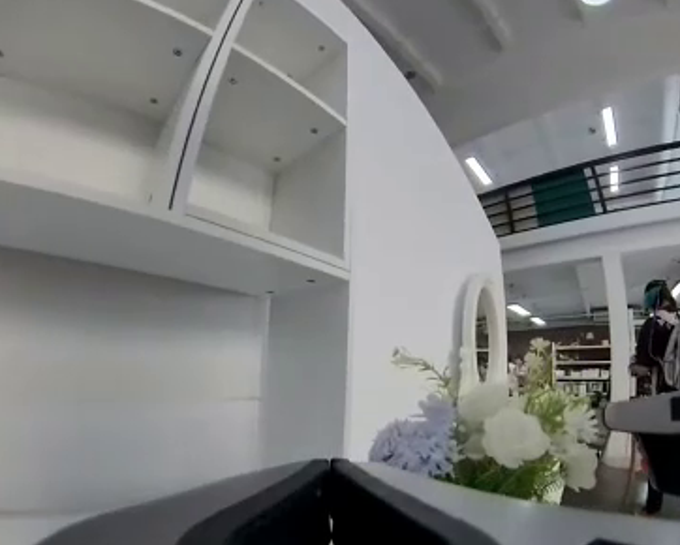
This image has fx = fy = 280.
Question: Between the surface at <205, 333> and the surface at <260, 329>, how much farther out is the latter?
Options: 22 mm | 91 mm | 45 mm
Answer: 91 mm

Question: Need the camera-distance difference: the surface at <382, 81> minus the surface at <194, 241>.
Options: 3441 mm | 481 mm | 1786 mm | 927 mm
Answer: 927 mm

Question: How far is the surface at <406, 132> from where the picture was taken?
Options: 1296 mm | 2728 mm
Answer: 1296 mm

